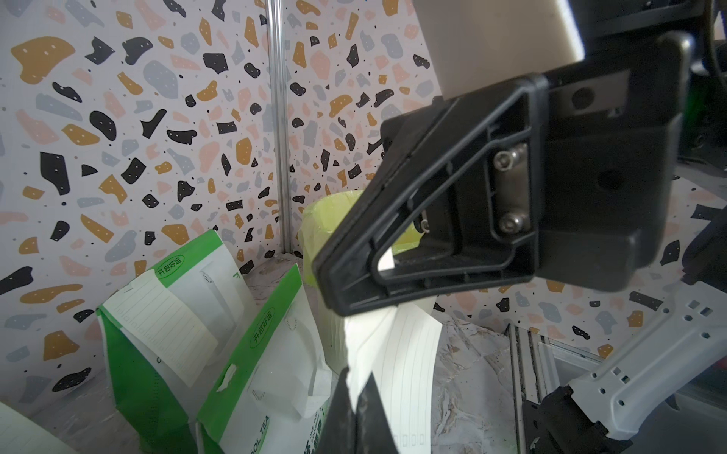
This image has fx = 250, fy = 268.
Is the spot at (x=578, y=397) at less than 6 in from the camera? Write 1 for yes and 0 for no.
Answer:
0
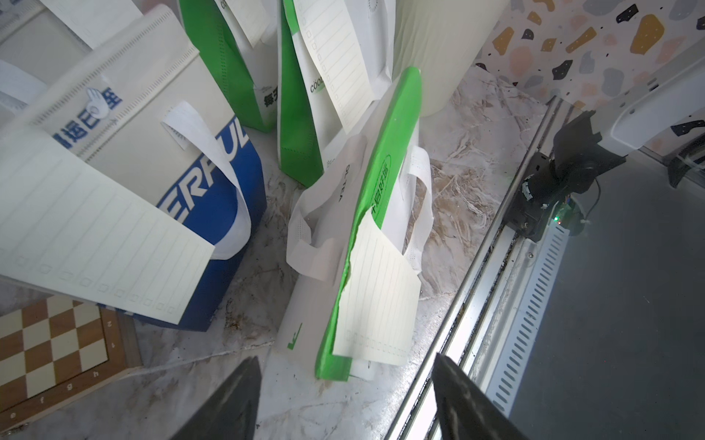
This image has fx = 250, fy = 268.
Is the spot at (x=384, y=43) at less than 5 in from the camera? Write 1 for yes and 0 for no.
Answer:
0
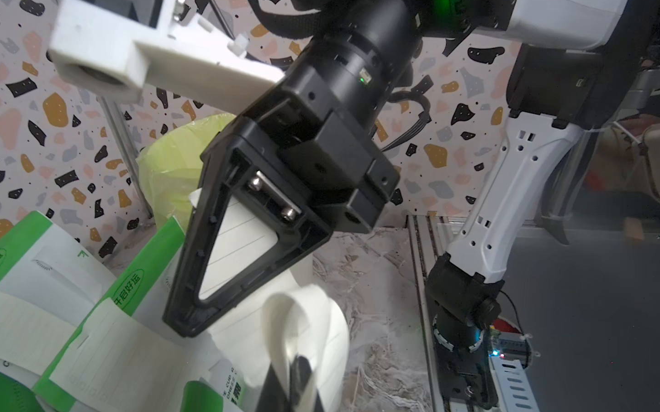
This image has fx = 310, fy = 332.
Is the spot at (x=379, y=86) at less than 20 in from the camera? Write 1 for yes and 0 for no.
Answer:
1
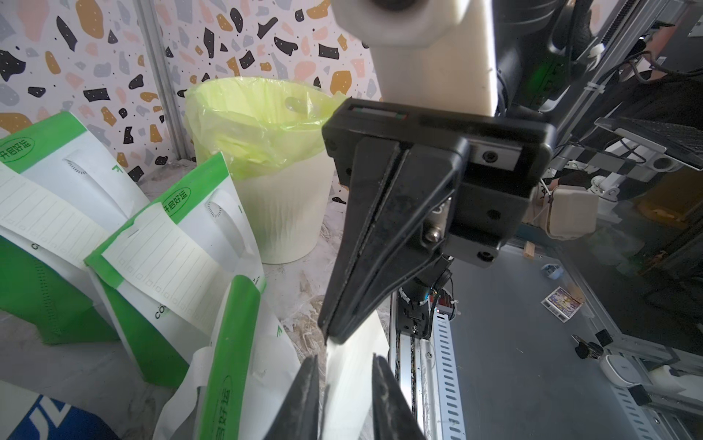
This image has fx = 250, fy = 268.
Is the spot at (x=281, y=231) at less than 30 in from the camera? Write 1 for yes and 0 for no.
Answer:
1
